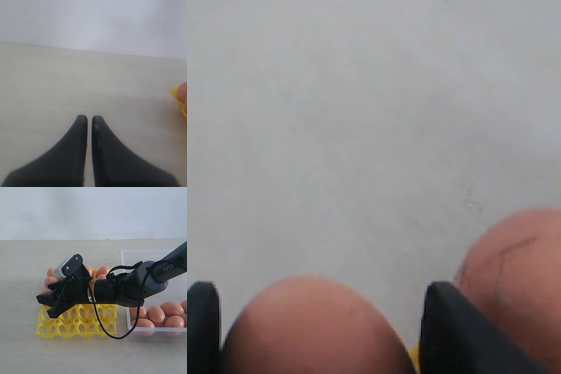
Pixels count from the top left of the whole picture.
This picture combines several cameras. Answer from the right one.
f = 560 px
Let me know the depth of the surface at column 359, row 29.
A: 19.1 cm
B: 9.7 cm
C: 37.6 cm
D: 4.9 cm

C

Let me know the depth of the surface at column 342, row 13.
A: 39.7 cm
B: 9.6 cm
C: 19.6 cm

A

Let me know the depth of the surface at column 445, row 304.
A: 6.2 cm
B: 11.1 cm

B

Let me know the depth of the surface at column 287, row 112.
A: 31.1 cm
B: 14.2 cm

A

